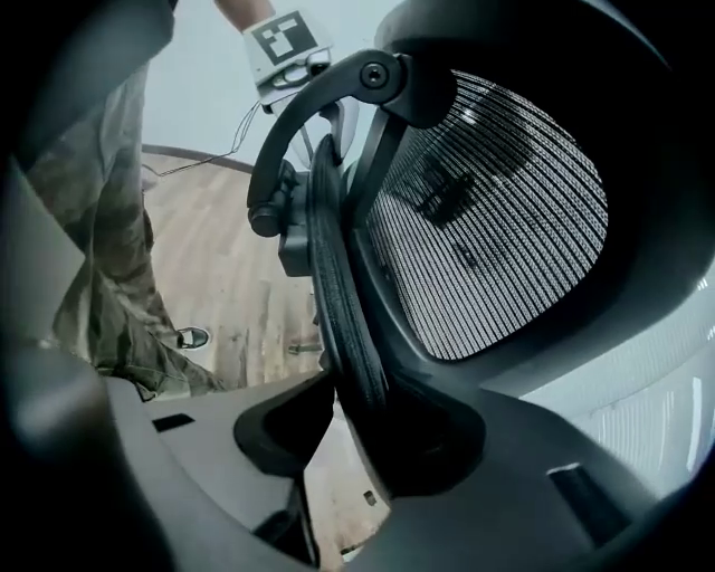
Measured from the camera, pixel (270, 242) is 107 centimetres away.
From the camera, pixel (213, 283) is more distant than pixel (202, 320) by 10 centimetres.
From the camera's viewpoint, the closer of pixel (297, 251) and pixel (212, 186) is pixel (297, 251).
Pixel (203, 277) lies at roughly 73 centimetres from the camera.
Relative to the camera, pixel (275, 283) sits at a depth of 97 centimetres.
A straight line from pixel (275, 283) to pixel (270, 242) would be 31 centimetres long.
